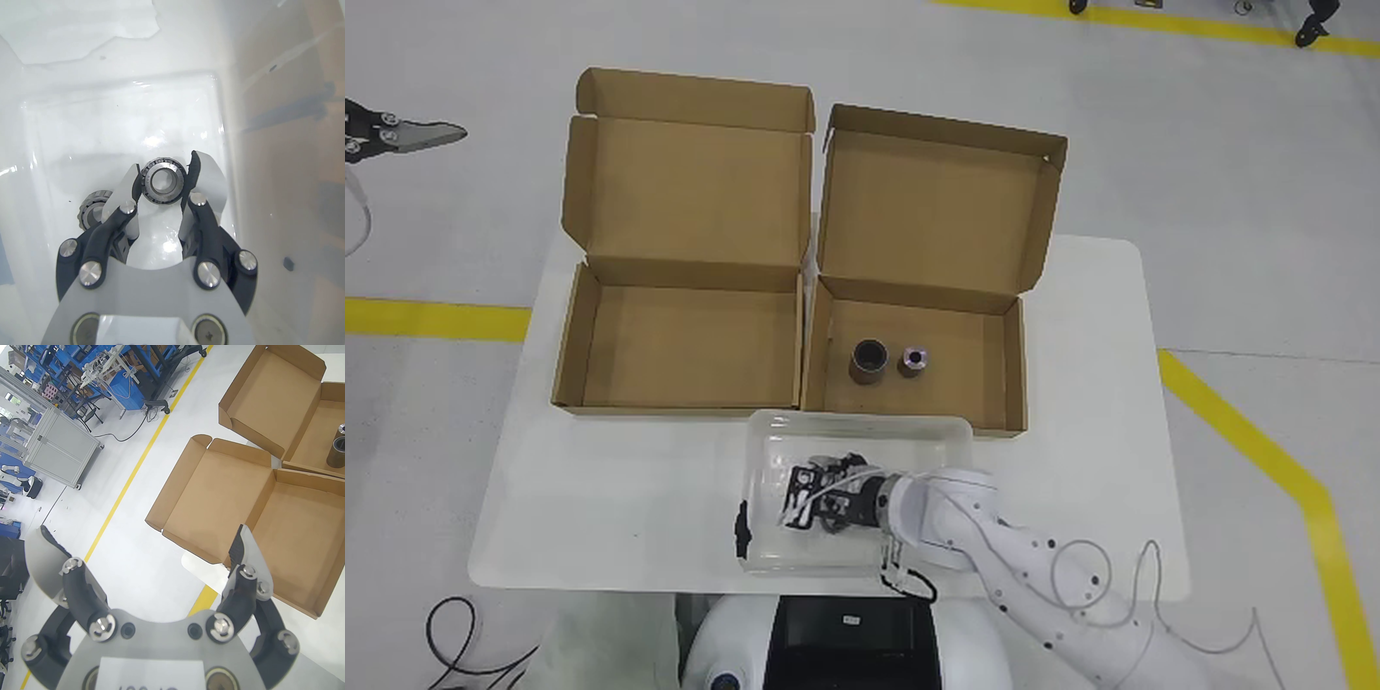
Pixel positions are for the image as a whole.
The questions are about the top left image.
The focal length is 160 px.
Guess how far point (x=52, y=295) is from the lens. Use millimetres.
I'd estimate 129mm.
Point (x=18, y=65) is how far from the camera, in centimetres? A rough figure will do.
Somewhere near 11cm.
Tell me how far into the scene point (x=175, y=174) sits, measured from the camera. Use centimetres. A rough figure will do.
12cm or so.
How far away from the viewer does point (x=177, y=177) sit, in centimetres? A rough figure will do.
12cm from the camera.
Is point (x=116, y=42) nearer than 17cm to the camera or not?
yes
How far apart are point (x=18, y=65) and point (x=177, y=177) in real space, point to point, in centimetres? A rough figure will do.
Approximately 16cm.
